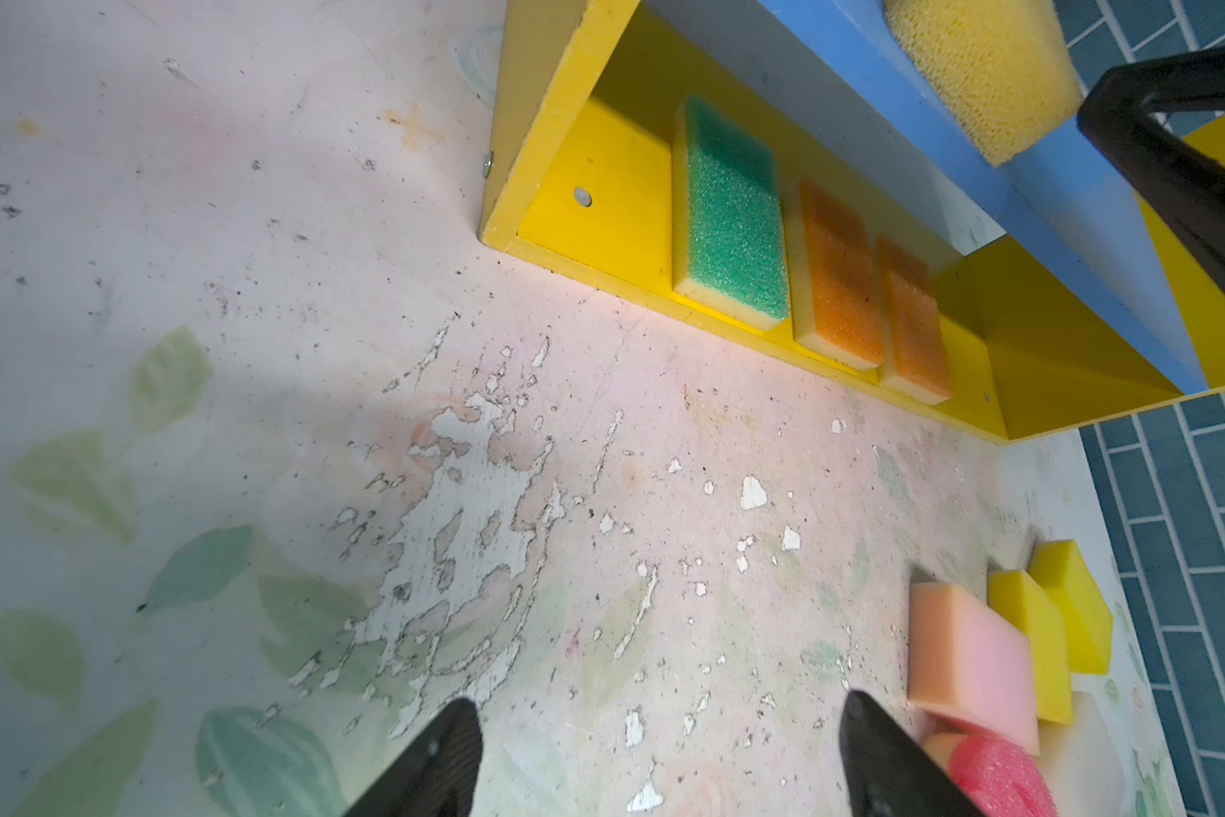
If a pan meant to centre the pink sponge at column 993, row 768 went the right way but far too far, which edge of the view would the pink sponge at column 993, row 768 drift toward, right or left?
Left
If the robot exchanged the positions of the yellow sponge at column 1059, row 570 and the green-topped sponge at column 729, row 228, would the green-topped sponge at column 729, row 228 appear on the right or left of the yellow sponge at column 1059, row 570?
Right
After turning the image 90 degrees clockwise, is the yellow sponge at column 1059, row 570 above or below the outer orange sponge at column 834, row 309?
Below
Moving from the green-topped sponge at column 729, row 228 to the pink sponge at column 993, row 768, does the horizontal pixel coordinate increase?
Yes
